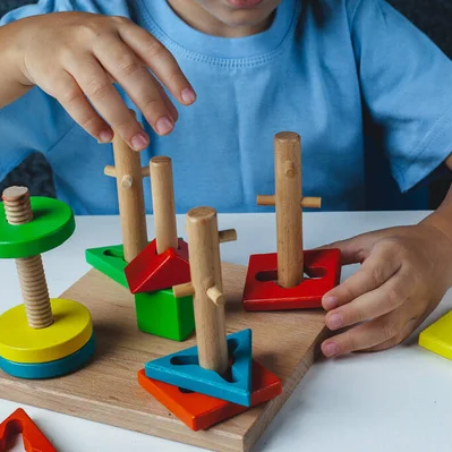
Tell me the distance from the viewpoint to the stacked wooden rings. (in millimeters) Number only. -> 689
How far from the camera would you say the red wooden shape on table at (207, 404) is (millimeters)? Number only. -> 636
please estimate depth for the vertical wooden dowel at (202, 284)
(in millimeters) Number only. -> 634
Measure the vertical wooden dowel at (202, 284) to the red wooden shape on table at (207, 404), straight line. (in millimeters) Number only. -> 62
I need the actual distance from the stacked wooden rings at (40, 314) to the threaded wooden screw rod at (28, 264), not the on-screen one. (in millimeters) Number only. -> 32
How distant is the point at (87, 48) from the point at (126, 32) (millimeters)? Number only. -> 24
